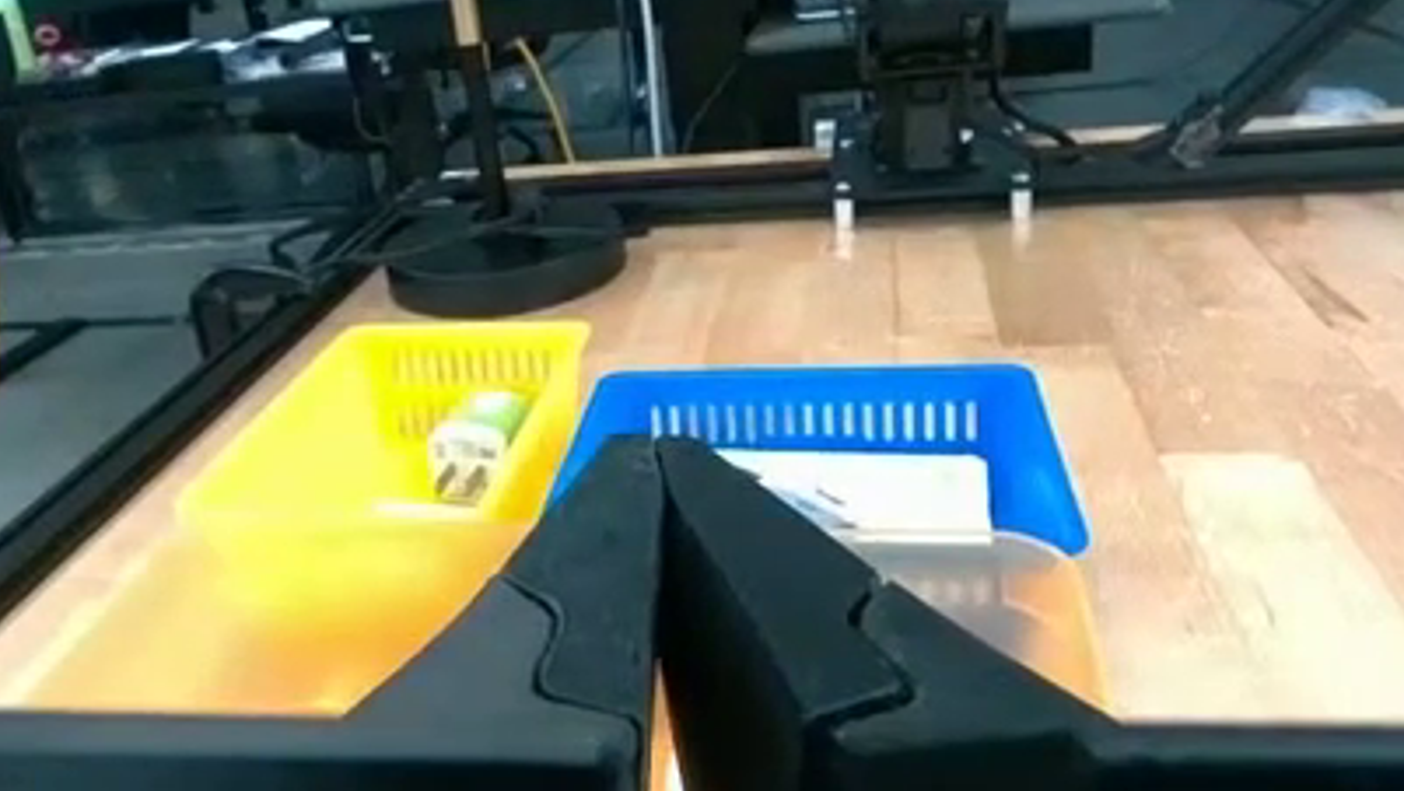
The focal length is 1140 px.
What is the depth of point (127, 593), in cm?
31.9
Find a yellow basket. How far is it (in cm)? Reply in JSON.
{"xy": [323, 460], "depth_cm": 46.4}
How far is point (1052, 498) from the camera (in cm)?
32.8
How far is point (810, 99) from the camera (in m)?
1.102
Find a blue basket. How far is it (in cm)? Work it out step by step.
Pixel: (761, 407)
Edge pixels: (584, 411), (1061, 462)
Apparent size = sqrt((1061 - 584)^2 + (462 - 411)^2) = 480 px
True size: about 15.9 cm
Depth = focal length * true size / apparent size = 1140 * 15.9 / 480 = 37.8 cm
